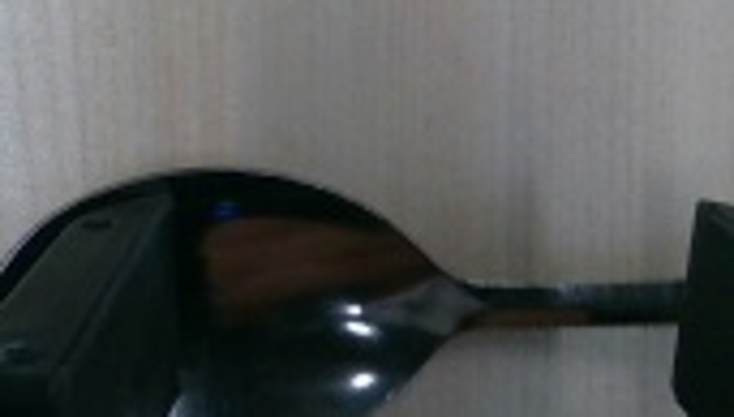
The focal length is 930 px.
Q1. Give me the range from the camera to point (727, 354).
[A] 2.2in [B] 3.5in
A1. B

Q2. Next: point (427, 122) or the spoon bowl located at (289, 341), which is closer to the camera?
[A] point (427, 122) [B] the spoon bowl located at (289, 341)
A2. B

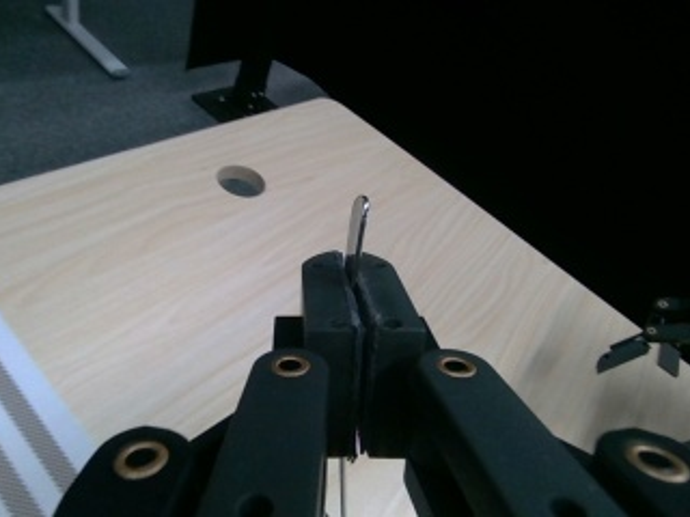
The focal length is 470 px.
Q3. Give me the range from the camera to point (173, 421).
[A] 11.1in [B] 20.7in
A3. A

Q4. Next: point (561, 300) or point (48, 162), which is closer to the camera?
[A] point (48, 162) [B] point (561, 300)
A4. B

